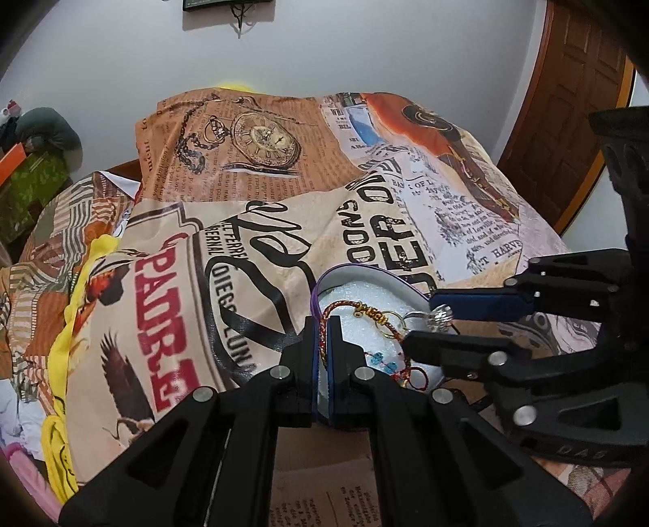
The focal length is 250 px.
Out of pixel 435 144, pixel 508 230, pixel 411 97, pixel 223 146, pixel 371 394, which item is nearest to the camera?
pixel 371 394

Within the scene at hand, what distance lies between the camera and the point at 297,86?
1.02 metres

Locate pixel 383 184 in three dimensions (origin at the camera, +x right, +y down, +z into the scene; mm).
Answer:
(66, -87, 267)

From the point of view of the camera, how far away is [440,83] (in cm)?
114.5

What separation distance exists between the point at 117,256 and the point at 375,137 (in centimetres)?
53.8

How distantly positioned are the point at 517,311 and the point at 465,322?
0.244ft

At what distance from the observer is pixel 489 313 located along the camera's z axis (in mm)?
108

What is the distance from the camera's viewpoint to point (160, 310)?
0.14m

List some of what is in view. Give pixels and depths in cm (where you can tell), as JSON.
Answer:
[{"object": "pink stone", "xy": [438, 315], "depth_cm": 12.5}, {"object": "purple heart-shaped box", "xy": [357, 270], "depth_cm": 16.3}, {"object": "newspaper-print cloth", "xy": [252, 195], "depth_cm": 33.1}, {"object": "wooden door", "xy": [568, 101]}, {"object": "gold ring", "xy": [392, 324]}]

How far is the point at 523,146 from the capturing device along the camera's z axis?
53.76 inches

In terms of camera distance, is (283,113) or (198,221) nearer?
(198,221)

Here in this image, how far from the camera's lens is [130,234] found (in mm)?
255

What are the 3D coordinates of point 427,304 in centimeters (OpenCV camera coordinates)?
(6.7, 2.8, 15.1)

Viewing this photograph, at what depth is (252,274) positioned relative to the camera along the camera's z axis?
17.5 cm

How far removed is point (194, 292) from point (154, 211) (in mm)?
211

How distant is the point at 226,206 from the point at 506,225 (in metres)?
0.36

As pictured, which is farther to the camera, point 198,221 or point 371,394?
point 198,221

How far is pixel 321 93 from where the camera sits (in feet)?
3.56
